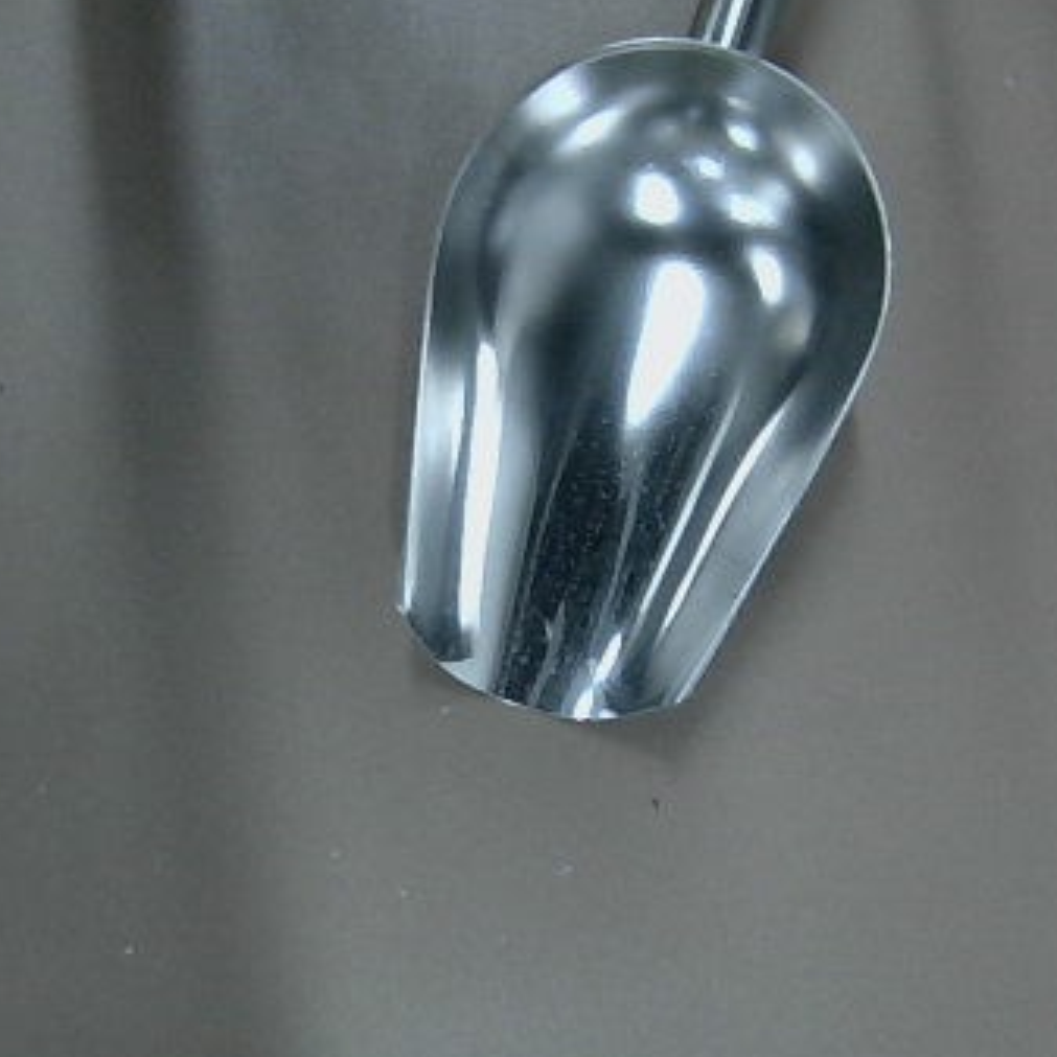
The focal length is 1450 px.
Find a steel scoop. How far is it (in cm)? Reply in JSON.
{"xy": [641, 428], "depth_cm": 32.3}
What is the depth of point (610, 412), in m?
0.323
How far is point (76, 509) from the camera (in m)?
0.348
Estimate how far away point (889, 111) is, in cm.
35.0
